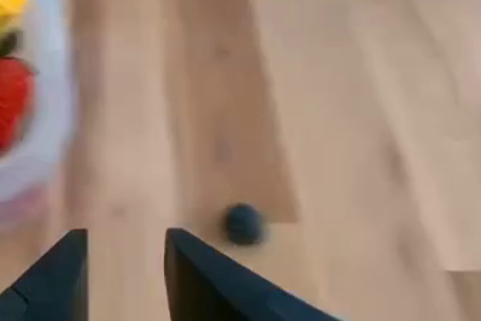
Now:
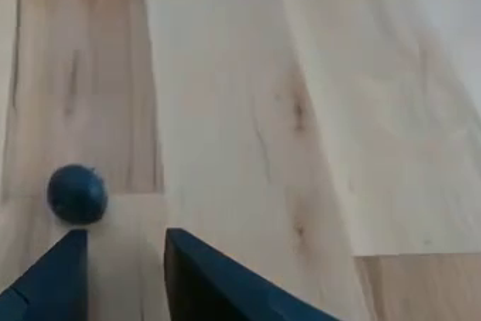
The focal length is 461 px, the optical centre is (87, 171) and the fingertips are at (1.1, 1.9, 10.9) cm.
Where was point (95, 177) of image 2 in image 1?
[256, 212]
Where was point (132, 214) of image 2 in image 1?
[278, 238]
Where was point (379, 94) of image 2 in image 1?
[459, 149]
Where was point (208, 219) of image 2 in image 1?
[334, 242]
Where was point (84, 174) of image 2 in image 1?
[248, 210]
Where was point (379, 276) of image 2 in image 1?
[467, 287]
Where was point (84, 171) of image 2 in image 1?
[248, 208]
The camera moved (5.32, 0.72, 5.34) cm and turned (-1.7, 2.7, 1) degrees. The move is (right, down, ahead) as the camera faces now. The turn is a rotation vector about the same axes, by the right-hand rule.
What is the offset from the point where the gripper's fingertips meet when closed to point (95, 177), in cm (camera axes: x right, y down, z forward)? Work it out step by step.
In image 1: (256, 212)
Lens distortion: small
Corrected for the turn = (256, 212) rotated by (1.7, -2.7, -1) degrees = (232, 195)
Disparity in x = 232 − 95 = 137 px
Pixels from centre = 232 − 87 = 145 px
Depth = (focal length × move right − pixels from centre × move ahead) ÷ disparity = (461 × 5.32 − 145 × 5.34) ÷ 137 = (2452.52 − 774.3) ÷ 137 = 1678.22 ÷ 137 = 12.2 cm
Right of the camera = (x − centre x) × depth ÷ focal length = (95 − 87) × 12.2 ÷ 461 = 0.2 cm
Down from the camera = (y − centre y) × depth ÷ focal length = (177 − 171) × 12.2 ÷ 461 = 0.2 cm
Offset = (right, down, depth) − fingertips = (0.2, 0.2, 12.2) − (1.1, 1.9, 10.9) = (-0.9, -1.7, 1.3) cm
Between the fingers? no
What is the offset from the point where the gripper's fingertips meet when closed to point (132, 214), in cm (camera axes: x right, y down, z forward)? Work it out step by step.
In image 1: (278, 238)
Lens distortion: small
Corrected for the turn = (278, 238) rotated by (1.7, -2.7, -1) degrees = (253, 220)
Disparity in x = 253 − 132 = 121 px
Pixels from centre = 253 − 87 = 166 px
Depth = (focal length × move right − pixels from centre × move ahead) ÷ disparity = (461 × 5.32 − 166 × 5.34) ÷ 121 = (2452.52 − 886.44) ÷ 121 = 1566.08 ÷ 121 = 12.9 cm
Right of the camera = (x − centre x) × depth ÷ focal length = (132 − 87) × 12.9 ÷ 461 = 1.3 cm
Down from the camera = (y − centre y) × depth ÷ focal length = (214 − 171) × 12.9 ÷ 461 = 1.2 cm
Offset = (right, down, depth) − fingertips = (1.3, 1.2, 12.9) − (1.1, 1.9, 10.9) = (0.2, -0.7, 2.0) cm
Between the fingers? no
